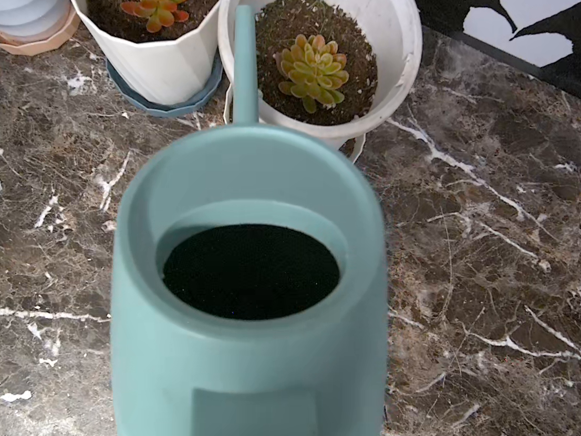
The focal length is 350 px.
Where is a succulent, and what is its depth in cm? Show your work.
Pixel: (314, 69)
Edge pixels: (284, 77), (345, 67)
Size in pixels = √((345 − 284)² + (77 − 67)²) = 62 px
Real size ≈ 5.4 cm
Depth = focal length × real size / size in pixels = 350 × 5.4 / 62 = 30.5 cm
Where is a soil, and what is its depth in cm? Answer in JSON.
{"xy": [275, 29], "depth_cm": 33.3}
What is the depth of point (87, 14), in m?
0.32
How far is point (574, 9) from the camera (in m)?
0.41
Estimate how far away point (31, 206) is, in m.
0.39
